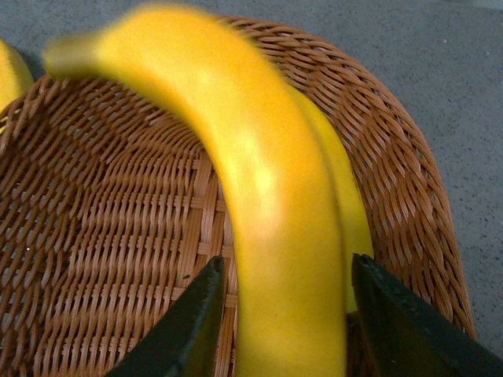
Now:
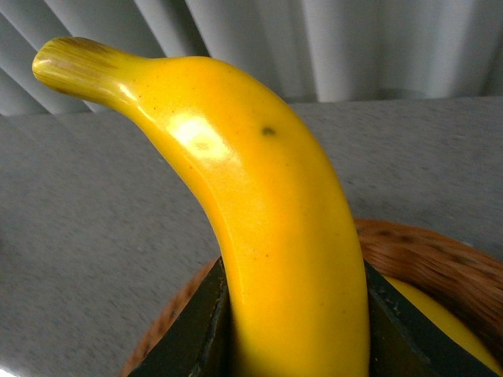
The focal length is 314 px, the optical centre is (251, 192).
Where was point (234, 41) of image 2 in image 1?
out of view
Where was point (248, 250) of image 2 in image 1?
moved
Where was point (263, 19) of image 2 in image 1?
out of view
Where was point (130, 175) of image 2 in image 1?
out of view
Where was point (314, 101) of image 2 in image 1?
out of view
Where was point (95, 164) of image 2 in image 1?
out of view
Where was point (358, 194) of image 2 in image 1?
hidden
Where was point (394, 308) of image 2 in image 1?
on the gripper
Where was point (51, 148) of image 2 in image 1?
out of view
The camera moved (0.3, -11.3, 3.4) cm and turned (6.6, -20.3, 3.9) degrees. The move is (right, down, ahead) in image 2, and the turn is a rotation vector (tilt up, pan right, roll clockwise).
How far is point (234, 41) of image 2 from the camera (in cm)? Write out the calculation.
Same point in image 1: out of view, so can't triangulate
Depth ≈ 33.7 cm
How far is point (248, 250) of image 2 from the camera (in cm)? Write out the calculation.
Same point in image 1: it moved, so can't triangulate
Depth ≈ 7.2 cm
